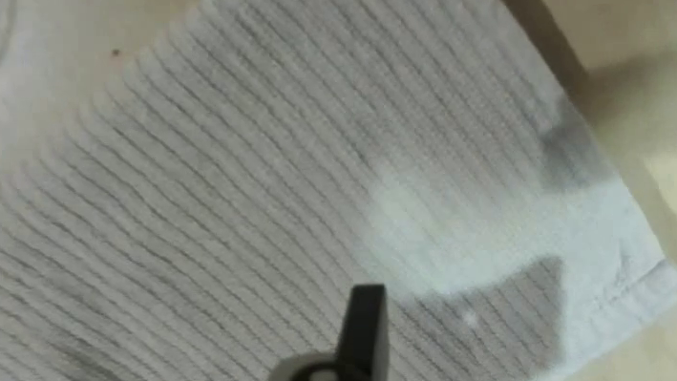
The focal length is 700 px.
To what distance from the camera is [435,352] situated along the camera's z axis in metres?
0.253

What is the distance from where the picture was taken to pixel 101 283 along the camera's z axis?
24.7 centimetres

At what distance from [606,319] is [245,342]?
133mm

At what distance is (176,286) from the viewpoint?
246 millimetres

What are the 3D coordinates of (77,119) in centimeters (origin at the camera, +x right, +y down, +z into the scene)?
(-7.8, -2.1, 23.2)

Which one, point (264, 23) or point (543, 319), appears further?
point (543, 319)

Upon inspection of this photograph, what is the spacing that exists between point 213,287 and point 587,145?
135 millimetres

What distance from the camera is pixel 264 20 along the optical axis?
0.218m

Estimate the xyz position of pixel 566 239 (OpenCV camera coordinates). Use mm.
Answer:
(80, 17, 238)

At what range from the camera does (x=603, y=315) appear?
0.820 feet

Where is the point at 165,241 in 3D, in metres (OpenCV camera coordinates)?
(-0.056, 0.017, 0.241)

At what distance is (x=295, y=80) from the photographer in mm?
224

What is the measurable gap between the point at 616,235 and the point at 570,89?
2.17 inches

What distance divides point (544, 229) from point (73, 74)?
0.159m

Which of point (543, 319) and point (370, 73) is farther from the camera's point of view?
point (543, 319)

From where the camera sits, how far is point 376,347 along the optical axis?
129 mm

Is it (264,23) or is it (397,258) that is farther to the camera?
(397,258)

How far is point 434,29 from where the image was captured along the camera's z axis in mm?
216

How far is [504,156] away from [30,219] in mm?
153

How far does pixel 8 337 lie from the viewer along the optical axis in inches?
9.97

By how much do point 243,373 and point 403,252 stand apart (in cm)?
7.3
